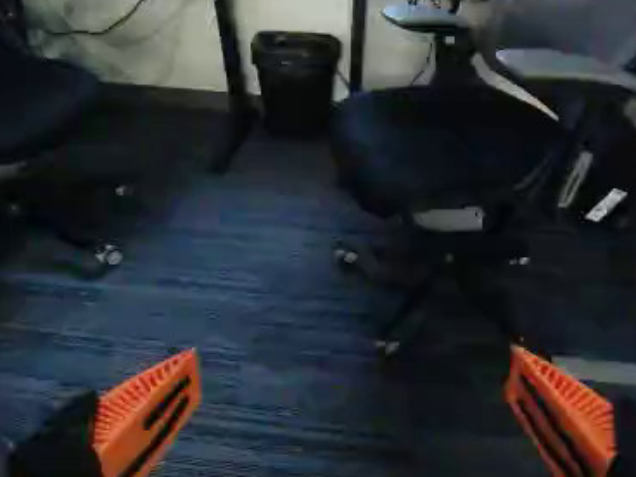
(1) Compared to 0.71 meters, is the bin located at (x=298, y=80) wider? (yes/no)
Solution: No
